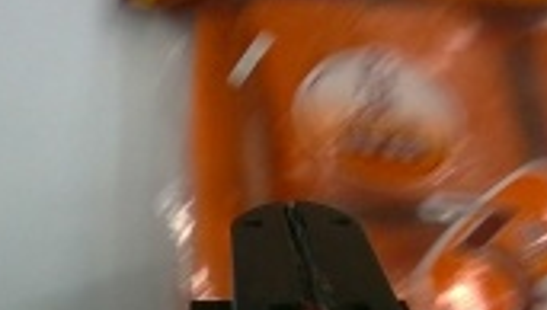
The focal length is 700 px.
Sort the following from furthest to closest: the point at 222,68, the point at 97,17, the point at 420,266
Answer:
the point at 97,17, the point at 222,68, the point at 420,266

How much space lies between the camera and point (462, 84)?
0.161m

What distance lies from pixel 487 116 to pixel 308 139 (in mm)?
41

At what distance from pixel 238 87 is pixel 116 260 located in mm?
46

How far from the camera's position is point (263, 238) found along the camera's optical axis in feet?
0.308

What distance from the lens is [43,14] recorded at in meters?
0.180

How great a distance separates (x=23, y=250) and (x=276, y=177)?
2.15 inches

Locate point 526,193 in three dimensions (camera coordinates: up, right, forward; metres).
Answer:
(-0.008, 0.051, 0.144)

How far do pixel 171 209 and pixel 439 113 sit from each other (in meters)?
0.062

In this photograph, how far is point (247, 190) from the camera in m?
0.140

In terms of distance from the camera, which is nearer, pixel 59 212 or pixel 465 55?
pixel 59 212

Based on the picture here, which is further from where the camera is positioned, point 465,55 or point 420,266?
point 465,55

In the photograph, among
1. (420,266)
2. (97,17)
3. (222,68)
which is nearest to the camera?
(420,266)

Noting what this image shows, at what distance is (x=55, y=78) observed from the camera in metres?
0.169

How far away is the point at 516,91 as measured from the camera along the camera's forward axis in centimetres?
16.2

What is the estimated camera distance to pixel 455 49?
16.9cm

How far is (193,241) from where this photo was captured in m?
0.140

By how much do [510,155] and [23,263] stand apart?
104mm

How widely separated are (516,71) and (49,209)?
11.0 centimetres

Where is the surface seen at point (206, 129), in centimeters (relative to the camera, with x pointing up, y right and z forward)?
(0.5, -1.5, 15.0)

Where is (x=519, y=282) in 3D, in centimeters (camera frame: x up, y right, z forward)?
(-2.4, 4.6, 13.0)

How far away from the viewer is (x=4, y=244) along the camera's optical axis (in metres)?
0.141

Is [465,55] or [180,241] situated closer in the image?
[180,241]
